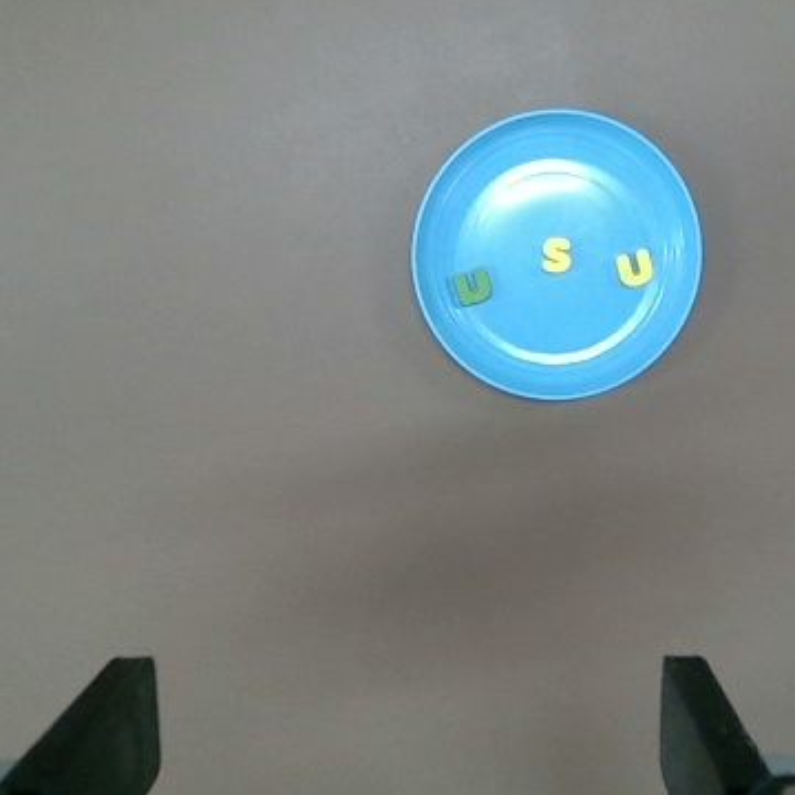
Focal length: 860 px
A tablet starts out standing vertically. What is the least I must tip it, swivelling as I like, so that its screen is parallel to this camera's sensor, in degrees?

79 deg.

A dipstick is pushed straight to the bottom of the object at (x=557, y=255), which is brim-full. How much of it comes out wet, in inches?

0.7 inches.

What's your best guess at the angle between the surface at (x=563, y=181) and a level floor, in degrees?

3 deg.

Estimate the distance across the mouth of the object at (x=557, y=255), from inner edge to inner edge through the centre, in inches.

7.3 inches.

